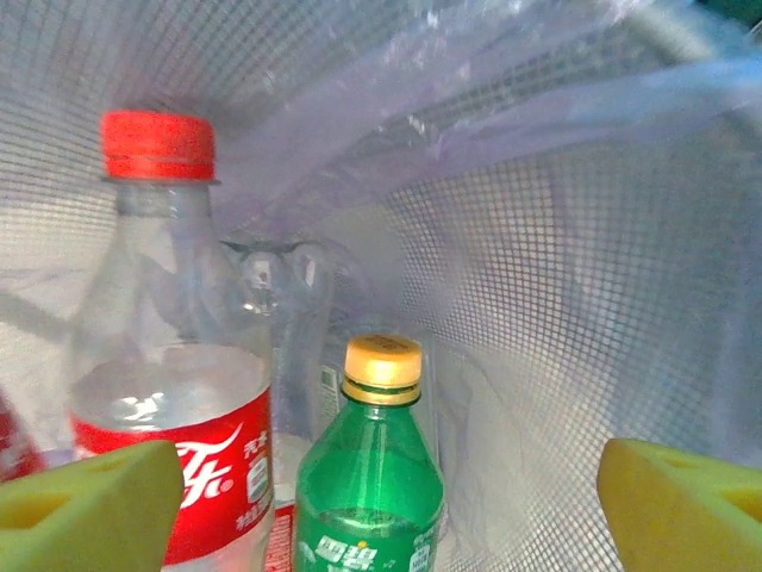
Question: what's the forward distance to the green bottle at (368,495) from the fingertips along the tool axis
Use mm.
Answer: I'd say 49 millimeters.

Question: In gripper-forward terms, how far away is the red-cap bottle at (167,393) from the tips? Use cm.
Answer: 3.5 centimeters in the pointing direction.

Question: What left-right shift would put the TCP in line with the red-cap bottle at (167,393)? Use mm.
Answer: My estimate is 62 millimeters left.

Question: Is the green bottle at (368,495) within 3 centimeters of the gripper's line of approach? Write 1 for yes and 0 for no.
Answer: 0

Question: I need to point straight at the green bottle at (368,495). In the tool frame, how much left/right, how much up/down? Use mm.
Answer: You'd move 7 millimeters left and 67 millimeters down.

